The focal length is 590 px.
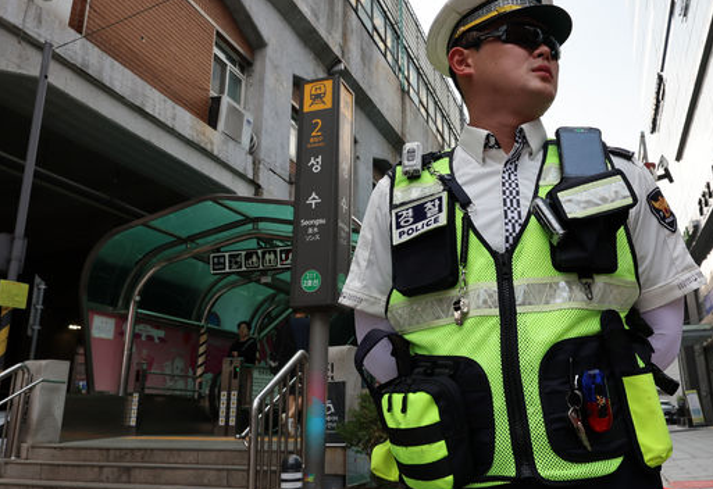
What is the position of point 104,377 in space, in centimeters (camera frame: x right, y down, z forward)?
(-458, 244, 1121)

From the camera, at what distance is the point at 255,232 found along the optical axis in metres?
10.9

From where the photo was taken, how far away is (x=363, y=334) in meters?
1.87

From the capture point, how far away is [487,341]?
1.49 metres

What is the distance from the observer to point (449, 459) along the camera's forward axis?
1357 millimetres

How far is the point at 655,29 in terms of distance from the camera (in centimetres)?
3992

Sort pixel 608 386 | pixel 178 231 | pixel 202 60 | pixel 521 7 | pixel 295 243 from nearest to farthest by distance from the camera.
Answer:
pixel 608 386, pixel 521 7, pixel 295 243, pixel 178 231, pixel 202 60

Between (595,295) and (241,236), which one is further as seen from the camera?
(241,236)

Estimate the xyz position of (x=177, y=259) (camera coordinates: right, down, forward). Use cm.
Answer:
(-336, 28, 1147)

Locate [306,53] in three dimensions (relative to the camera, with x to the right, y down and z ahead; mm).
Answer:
(-1433, -5582, 17571)

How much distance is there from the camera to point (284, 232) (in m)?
11.0

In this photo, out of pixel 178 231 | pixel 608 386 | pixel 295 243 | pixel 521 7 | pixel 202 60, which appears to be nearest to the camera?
pixel 608 386

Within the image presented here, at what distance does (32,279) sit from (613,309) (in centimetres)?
1743

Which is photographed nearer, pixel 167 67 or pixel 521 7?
pixel 521 7

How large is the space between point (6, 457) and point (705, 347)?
3157 centimetres

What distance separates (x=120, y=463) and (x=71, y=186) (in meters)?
7.03

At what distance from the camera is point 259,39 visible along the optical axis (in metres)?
15.0

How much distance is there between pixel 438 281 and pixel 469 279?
0.28 ft

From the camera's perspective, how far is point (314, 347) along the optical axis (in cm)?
571

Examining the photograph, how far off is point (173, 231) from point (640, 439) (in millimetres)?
10343

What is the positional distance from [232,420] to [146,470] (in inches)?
193

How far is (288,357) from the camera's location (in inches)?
355
